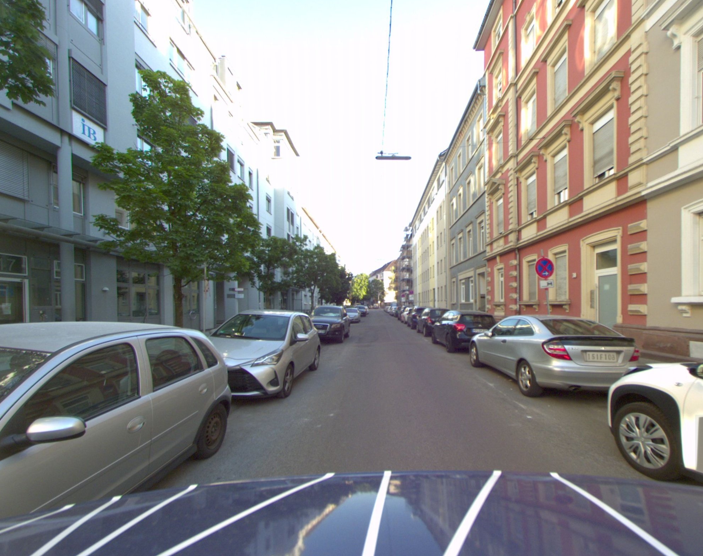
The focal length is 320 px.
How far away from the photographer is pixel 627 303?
311 inches

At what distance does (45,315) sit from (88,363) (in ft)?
36.8

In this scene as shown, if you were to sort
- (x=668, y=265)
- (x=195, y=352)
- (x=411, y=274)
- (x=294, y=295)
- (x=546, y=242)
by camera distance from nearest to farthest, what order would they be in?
(x=195, y=352) < (x=668, y=265) < (x=546, y=242) < (x=294, y=295) < (x=411, y=274)

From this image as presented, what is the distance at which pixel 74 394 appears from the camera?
2.27 m

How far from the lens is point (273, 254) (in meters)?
16.7

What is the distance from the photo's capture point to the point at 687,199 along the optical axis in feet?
21.0

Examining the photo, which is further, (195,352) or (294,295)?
(294,295)

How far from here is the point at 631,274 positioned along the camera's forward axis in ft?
25.1

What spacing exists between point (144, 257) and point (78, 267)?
404cm

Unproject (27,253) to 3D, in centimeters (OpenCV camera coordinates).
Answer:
(-919, -63, 1065)

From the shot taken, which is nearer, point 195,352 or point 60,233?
point 195,352

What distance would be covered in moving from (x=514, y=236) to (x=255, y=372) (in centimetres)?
1390

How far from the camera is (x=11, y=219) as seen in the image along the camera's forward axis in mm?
10343

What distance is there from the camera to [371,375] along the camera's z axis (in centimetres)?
777

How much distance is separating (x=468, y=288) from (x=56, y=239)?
21.6 meters

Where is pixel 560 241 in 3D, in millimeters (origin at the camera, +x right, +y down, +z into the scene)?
(7762, -1330, 11266)

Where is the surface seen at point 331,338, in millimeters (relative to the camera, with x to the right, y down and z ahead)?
(-744, 2551, 13594)

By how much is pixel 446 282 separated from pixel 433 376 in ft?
77.1

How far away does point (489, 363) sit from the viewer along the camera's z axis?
22.0 ft

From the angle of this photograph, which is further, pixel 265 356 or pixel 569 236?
pixel 569 236

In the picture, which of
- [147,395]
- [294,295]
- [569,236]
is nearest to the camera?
[147,395]

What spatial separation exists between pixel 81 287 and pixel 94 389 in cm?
1319

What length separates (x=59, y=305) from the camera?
1319cm
